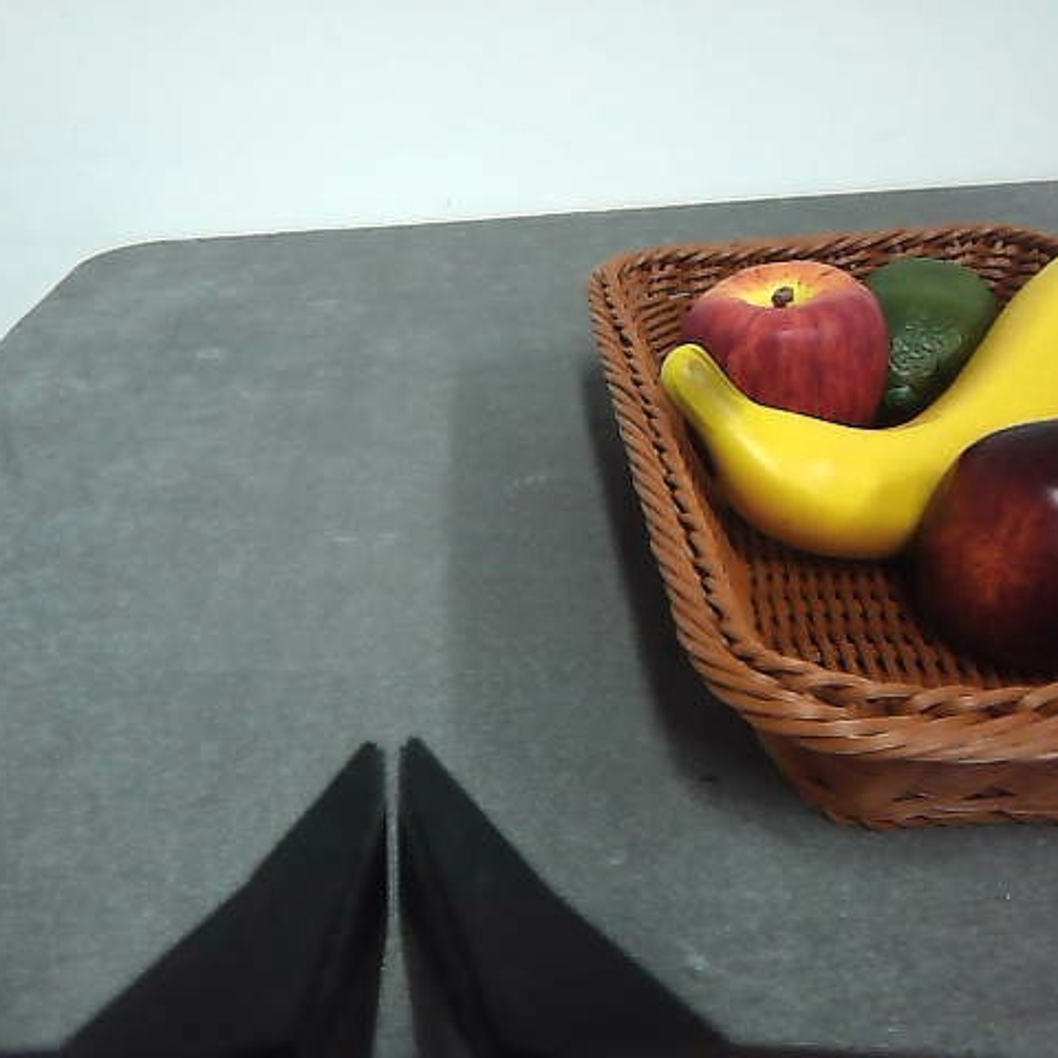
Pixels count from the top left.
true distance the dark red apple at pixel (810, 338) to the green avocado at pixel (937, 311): 75 mm
